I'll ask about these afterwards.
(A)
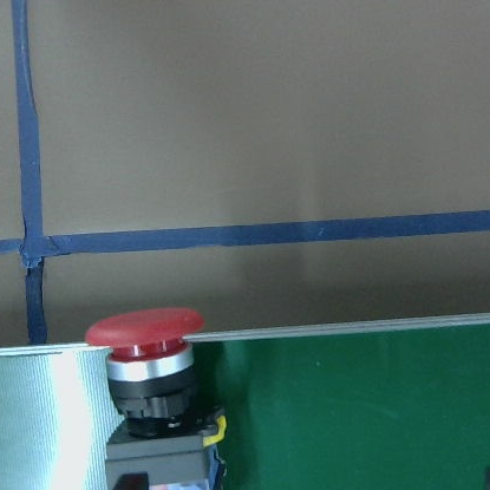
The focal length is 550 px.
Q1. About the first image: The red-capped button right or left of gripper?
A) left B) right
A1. A) left

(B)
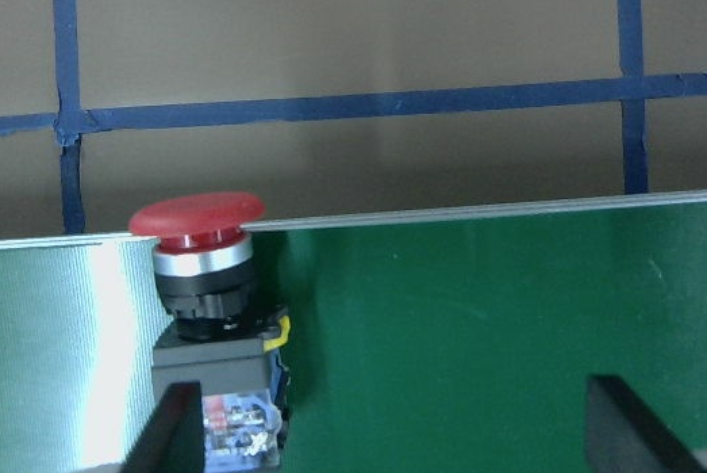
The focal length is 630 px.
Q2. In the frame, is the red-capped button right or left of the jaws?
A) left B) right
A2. A) left

